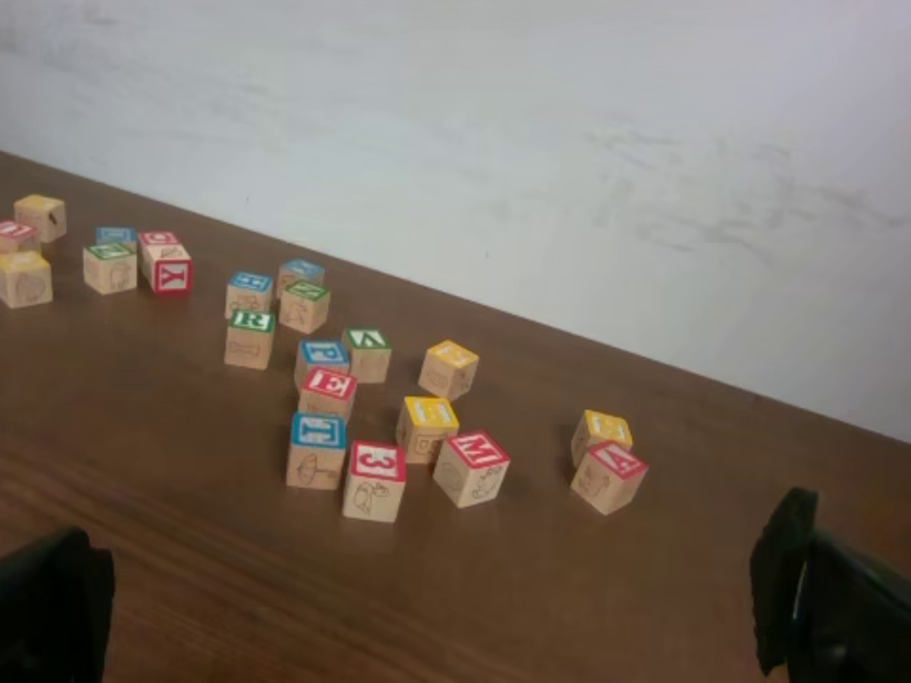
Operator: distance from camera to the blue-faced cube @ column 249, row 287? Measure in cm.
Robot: 48.8
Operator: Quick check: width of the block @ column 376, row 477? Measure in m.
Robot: 0.030
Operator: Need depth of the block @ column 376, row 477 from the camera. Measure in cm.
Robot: 32.8
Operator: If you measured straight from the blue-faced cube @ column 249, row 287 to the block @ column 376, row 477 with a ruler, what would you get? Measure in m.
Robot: 0.225
